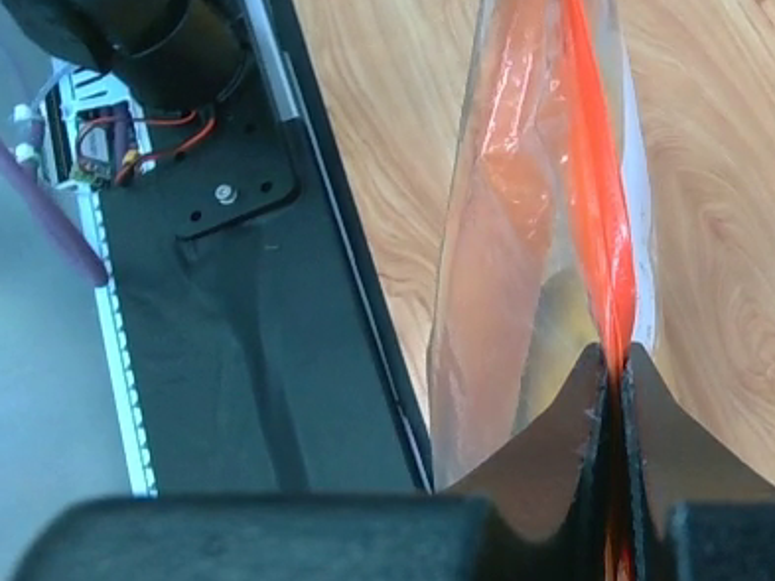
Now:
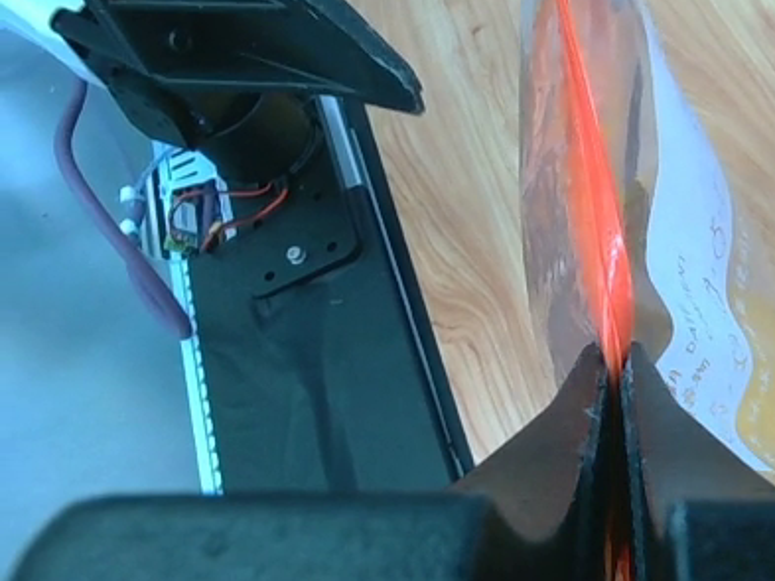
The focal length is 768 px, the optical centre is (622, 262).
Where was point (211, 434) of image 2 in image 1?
[133, 387]
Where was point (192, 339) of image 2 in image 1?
[107, 284]
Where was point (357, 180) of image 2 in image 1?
[294, 112]
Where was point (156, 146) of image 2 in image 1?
[57, 62]
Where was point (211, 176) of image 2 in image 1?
[123, 98]
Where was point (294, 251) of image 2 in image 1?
[224, 189]
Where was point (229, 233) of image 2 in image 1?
[147, 165]
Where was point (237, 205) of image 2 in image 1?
[156, 135]
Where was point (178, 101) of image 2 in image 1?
[88, 21]
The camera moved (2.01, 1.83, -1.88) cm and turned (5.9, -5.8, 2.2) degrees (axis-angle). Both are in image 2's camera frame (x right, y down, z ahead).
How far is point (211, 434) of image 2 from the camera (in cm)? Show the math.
Same point in image 1: (133, 387)
Lens distortion: small
With the camera's turn undone = (133, 387) rotated by (-5.9, 5.8, -2.2) degrees = (233, 477)
Parallax in y = 477 − 434 = 43 px
Pixels from centre = 477 − 262 = 215 px
Depth = (focal length × move down − pixels from centre × move ahead) ÷ parallax = (768 × 1.83 − 215 × (-1.88)) ÷ 43 = (1405.44 − (-404.2)) ÷ 43 = 1809.64 ÷ 43 = 42.1 cm
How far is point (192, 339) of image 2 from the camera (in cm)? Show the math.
Same point in image 1: (107, 284)
Lens distortion: too large to triangulate
Estimated depth ≈ 44.2 cm
